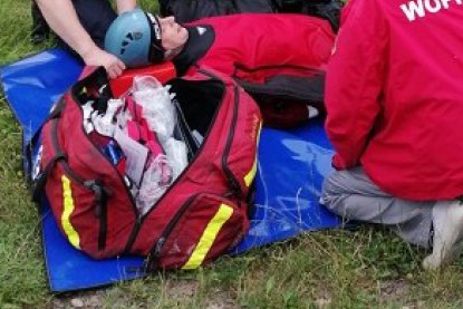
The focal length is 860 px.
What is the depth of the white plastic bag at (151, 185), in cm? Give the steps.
Endpoints: (169, 161), (136, 207)
Physical span ≈ 22.5 cm
Span in the image = sqrt((169 - 136)^2 + (207 - 161)^2) = 57 px
Depth = focal length * physical span / span in the image = 860 * 22.5 / 57 = 339.5 cm
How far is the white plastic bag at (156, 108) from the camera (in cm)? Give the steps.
Endpoints: (137, 76), (172, 136)
Physical span ≈ 30.4 cm
Span in the image = sqrt((172 - 137)^2 + (136 - 76)^2) = 69 px
Depth = focal length * physical span / span in the image = 860 * 30.4 / 69 = 378.9 cm
